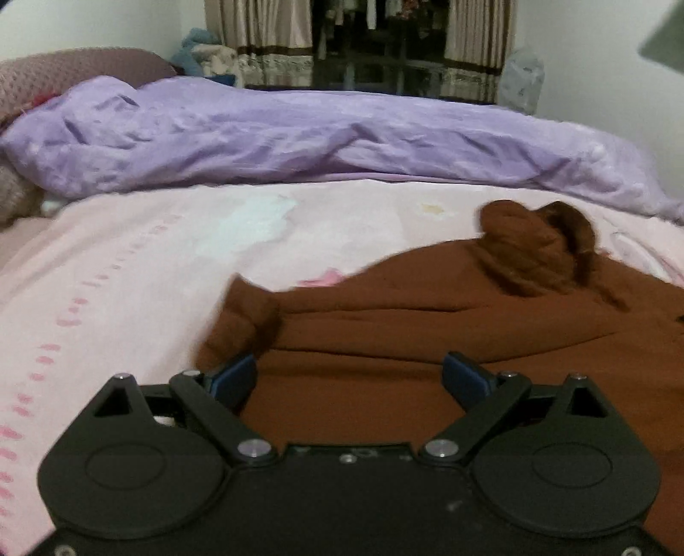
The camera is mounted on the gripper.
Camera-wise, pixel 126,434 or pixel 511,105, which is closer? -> pixel 126,434
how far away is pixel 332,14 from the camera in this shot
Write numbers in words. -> seven feet
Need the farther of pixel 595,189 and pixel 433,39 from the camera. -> pixel 433,39
